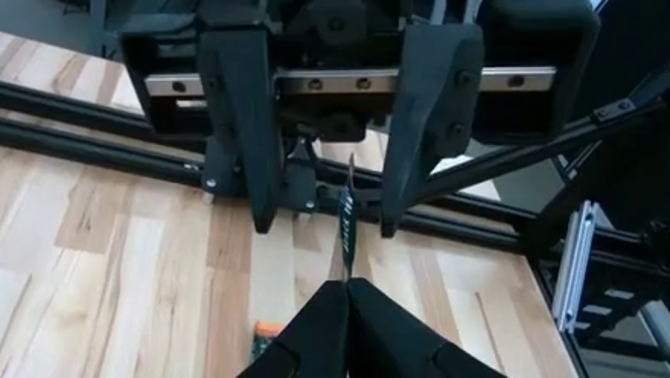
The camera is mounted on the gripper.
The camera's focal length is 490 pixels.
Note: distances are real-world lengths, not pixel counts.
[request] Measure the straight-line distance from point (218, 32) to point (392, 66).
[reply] 72 millimeters
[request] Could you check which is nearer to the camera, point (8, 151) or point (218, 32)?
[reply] point (218, 32)
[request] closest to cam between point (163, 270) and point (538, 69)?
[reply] point (538, 69)
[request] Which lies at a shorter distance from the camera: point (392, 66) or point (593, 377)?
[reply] point (392, 66)
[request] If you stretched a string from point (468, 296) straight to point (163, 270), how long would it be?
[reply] 332 millimeters
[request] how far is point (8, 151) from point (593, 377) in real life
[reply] 650 millimeters
